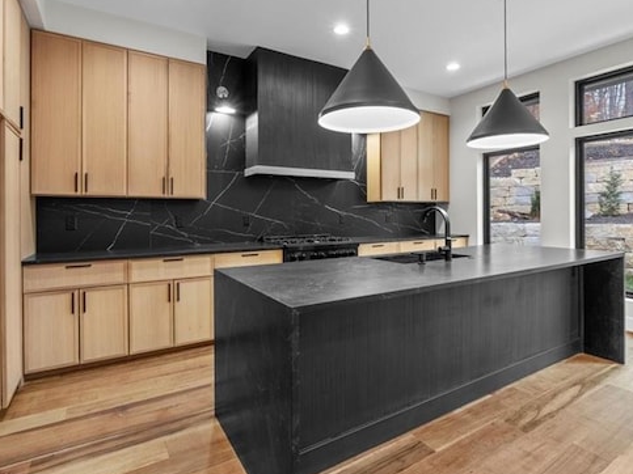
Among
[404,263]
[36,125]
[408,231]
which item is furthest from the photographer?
[408,231]

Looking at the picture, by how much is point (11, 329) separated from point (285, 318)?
210cm

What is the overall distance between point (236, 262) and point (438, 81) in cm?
360

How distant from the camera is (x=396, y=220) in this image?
5618 mm

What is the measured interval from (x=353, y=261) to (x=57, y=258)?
224 centimetres

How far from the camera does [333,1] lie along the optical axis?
3.14m

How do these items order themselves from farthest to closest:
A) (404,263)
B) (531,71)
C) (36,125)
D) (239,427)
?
(531,71) > (36,125) > (404,263) > (239,427)

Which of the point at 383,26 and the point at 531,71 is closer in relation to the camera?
the point at 383,26

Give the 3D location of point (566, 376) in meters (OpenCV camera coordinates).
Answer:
(1.88, 1.04, 2.83)

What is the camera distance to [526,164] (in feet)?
15.9

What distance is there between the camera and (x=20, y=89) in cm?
278

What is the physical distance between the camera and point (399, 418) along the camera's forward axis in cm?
212

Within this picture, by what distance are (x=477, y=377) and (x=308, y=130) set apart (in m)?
2.92

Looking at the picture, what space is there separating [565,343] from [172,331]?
3.31 metres

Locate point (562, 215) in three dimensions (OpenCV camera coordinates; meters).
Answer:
(2.86, -0.25, 4.34)

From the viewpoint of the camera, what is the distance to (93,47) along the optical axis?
10.9 feet

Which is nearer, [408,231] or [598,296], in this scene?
[598,296]

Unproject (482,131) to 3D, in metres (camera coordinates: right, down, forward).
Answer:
(1.24, -0.78, 2.79)

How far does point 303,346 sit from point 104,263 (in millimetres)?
2109

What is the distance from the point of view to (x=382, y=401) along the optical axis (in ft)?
6.80

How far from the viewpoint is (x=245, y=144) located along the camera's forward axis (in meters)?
4.26

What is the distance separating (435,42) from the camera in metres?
3.89

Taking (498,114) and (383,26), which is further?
(383,26)
